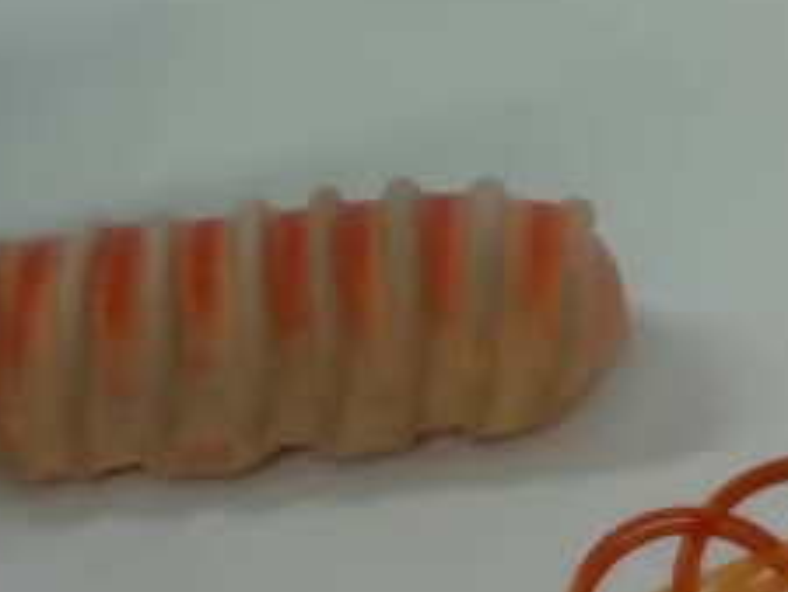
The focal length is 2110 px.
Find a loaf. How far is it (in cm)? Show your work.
Position in the image: (337, 327)
Edges: (244, 208), (278, 455)
Size in the image = √((278 − 244)² + (455 − 208)²) = 249 px
Physical size ≈ 5.1 cm
Depth = focal length × physical size / size in the image = 2110 × 5.1 / 249 = 43.2 cm
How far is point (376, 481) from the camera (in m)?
0.433
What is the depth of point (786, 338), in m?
0.460
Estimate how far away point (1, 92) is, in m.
0.640
